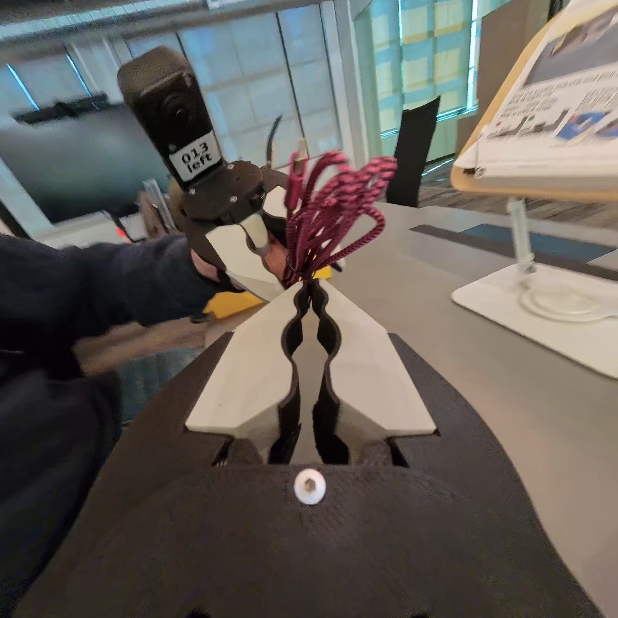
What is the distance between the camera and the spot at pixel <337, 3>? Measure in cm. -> The spot at pixel <337, 3> sits about 395.9cm away.
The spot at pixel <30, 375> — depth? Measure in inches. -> 11.2in, roughly.
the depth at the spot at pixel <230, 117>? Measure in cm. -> The camera is 431.1cm from the spot at pixel <230, 117>.
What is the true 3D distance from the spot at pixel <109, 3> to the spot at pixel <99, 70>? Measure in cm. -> roughly 75.7cm
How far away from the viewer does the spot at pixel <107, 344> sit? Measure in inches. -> Roughly 83.4in from the viewpoint.
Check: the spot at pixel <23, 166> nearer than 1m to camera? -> No.
